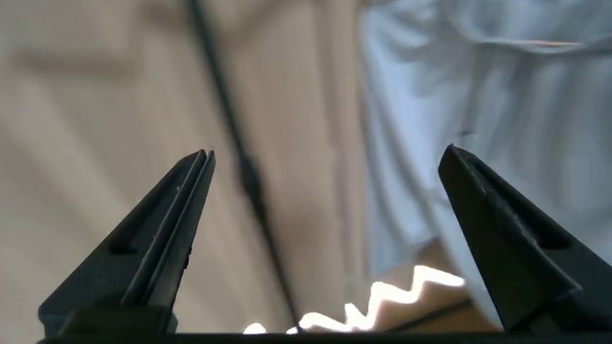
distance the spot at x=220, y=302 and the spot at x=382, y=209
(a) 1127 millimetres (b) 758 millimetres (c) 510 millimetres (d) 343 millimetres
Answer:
(c)
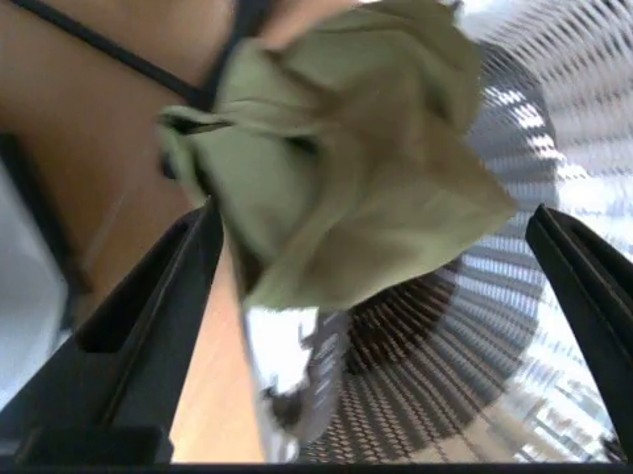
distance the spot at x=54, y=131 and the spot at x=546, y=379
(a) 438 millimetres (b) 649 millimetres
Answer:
(b)
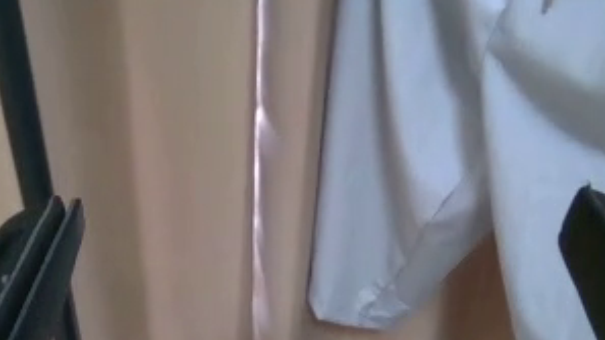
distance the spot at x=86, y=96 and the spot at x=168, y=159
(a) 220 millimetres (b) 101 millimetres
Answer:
(b)
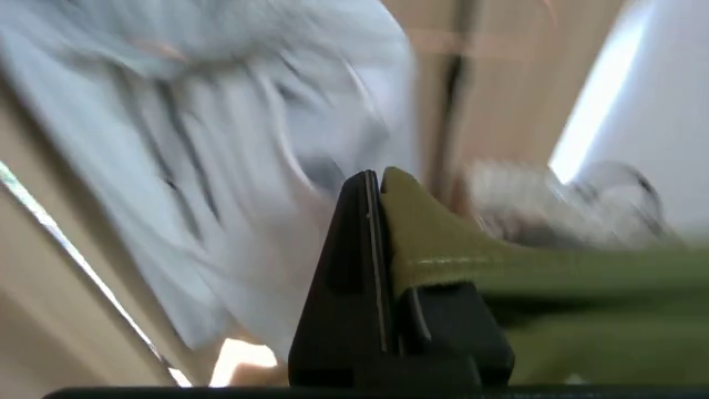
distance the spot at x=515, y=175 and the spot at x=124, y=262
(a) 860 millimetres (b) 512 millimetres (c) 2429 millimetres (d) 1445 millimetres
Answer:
(a)
